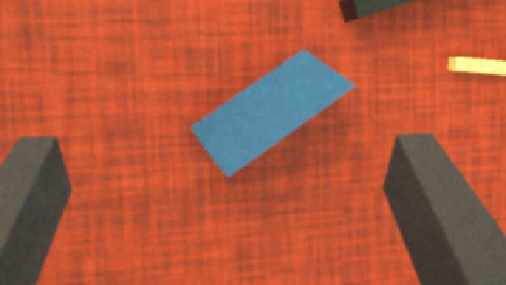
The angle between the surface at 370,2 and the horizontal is 0 degrees.
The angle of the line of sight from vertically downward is 16 degrees.
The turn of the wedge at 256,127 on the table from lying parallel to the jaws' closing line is 34 degrees.
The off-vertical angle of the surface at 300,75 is 34 degrees.
